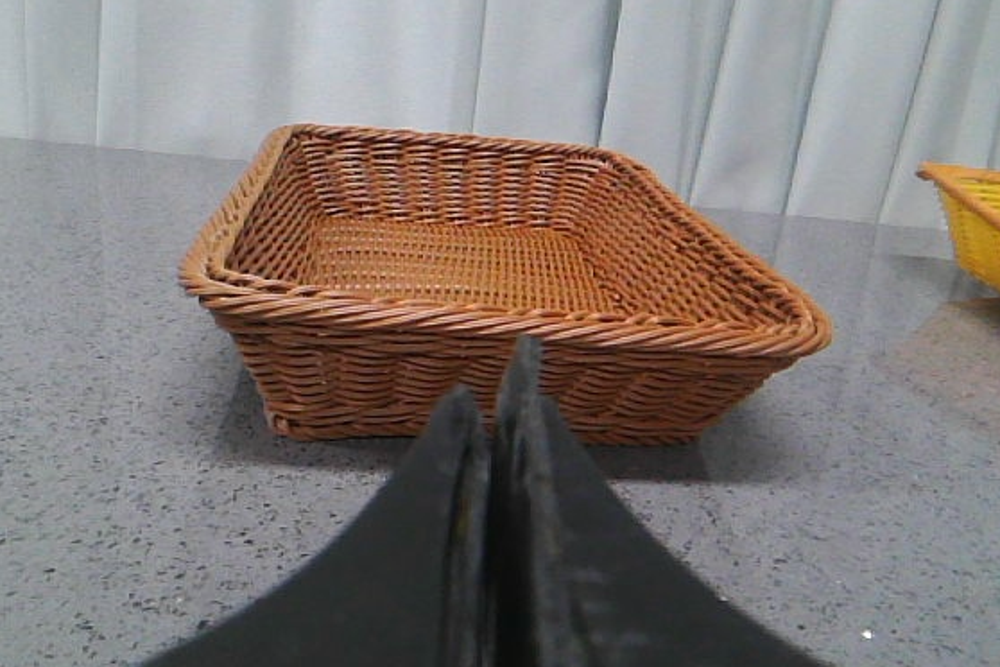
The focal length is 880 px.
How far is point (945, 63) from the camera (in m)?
0.80
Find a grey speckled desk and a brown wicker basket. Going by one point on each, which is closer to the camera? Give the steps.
Grey speckled desk: pixel (74, 407), depth ≈ 33.6 cm
Brown wicker basket: pixel (502, 325), depth ≈ 29.1 cm
Comparison: 29.1 < 33.6
Closer to the camera: brown wicker basket
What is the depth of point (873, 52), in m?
0.79
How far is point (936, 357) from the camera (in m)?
0.50
